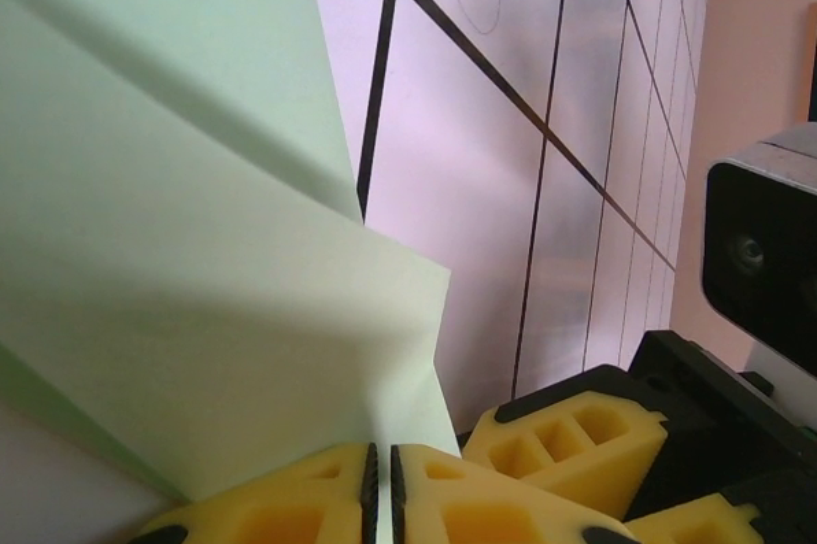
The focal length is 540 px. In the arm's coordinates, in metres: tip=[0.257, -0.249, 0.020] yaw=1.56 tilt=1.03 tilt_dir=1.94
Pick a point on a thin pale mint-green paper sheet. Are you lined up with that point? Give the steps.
Thin pale mint-green paper sheet: pixel (147, 282)
Going straight down, the gripper lands at: (369, 463)
Error right in the picture ≈ -0.038 m
Error up in the picture ≈ 0.038 m
Picture right, in the arm's axes = (cos(yaw), sin(yaw)) = (cos(1.56), sin(1.56)) = (0.011, 1.000)
Picture up, in the arm's axes = (-sin(yaw), cos(yaw)) = (-1.000, 0.011)
Move = error right * picture right + error up * picture up = -0.038 * (0.011, 1.000) + 0.038 * (-1.000, 0.011) = (-0.038, -0.038) m
Target = tip + move = (0.257, -0.249) + (-0.038, -0.038) = (0.219, -0.287) m
Distance to move = sqrt((-0.038)^2 + (-0.038)^2) = 0.054 m
Lined up (within 0.02 m)? 0.054 >= 0.02, so no
